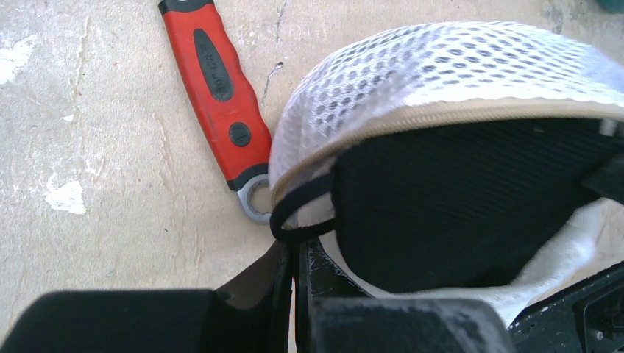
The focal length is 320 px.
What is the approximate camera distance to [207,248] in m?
0.191

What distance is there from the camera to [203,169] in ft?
0.618

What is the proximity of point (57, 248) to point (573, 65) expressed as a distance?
23.1cm

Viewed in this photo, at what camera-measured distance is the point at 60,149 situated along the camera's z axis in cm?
16.1

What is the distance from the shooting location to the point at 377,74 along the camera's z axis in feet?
0.330

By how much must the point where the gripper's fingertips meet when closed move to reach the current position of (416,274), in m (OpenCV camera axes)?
(0.044, 0.010, -0.033)

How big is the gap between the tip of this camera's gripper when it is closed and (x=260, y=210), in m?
0.057

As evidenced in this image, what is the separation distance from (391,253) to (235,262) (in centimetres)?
12.0

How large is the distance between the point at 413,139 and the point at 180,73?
0.488 ft

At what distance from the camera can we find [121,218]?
172mm

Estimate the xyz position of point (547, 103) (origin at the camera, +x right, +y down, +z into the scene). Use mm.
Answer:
(59, -19, 80)

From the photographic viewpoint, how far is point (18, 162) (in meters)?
0.154

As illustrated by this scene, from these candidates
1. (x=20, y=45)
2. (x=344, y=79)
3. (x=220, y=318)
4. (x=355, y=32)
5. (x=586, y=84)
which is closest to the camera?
(x=220, y=318)

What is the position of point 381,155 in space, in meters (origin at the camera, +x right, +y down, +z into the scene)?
(0.019, -0.007, 0.092)

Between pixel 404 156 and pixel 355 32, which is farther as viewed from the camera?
pixel 355 32

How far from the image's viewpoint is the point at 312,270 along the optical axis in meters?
0.093

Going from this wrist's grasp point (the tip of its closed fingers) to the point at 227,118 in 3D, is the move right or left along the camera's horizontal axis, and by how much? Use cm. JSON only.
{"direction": "left", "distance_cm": 4.2}

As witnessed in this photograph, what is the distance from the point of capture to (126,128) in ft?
0.563

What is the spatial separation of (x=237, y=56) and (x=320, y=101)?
0.094 metres

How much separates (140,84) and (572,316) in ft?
1.498

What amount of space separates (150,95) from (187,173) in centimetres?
4.8

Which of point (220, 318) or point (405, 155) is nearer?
point (220, 318)

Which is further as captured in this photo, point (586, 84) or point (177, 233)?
point (177, 233)

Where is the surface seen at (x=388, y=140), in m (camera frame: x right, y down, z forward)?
(0.020, -0.011, 0.090)

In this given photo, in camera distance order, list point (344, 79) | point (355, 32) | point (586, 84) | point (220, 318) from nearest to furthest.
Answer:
point (220, 318) → point (586, 84) → point (344, 79) → point (355, 32)

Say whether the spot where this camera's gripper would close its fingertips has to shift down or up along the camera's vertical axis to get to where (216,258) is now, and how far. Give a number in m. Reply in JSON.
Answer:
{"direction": "down", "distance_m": 0.023}

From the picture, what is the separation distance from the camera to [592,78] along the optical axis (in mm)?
88
